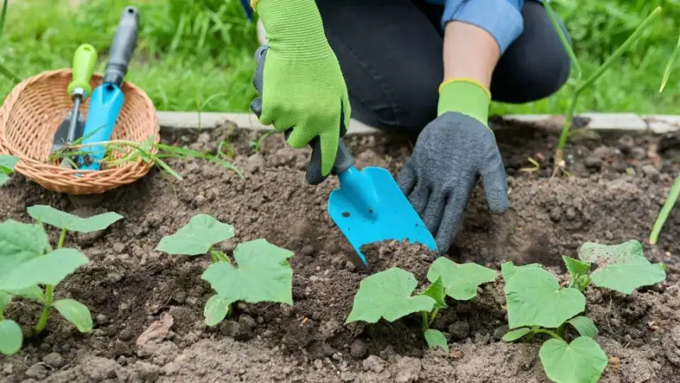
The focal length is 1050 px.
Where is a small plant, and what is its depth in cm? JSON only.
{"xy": [591, 78], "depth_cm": 143.4}
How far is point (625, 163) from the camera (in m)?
1.604
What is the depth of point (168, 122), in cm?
156.6
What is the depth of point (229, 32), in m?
1.897
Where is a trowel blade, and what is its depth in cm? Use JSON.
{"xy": [376, 215], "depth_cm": 135.9}
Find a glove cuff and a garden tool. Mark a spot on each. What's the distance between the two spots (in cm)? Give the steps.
Glove cuff: at (465, 98), depth ≈ 141.8 cm
Garden tool: at (110, 91), depth ≈ 149.8 cm
Offset in the image plane ≈ 49.8 cm
Depth offset = 149.8 − 141.8 = 8.0 cm
Distance = √(offset in the image plane² + depth offset²) = √(49.8² + 8.0²) = 50.4 cm
